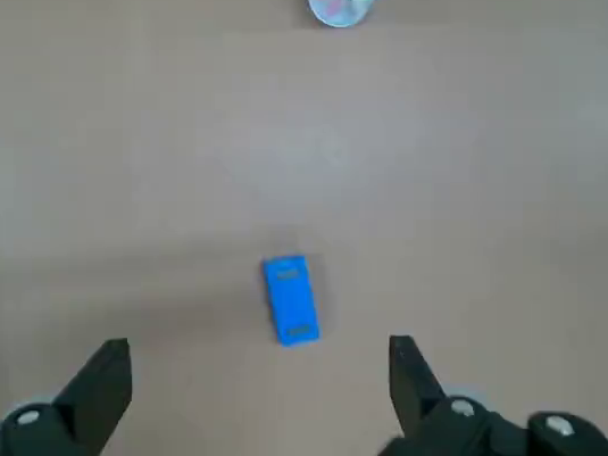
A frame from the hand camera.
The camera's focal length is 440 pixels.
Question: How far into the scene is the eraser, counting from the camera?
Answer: Approximately 22 inches.

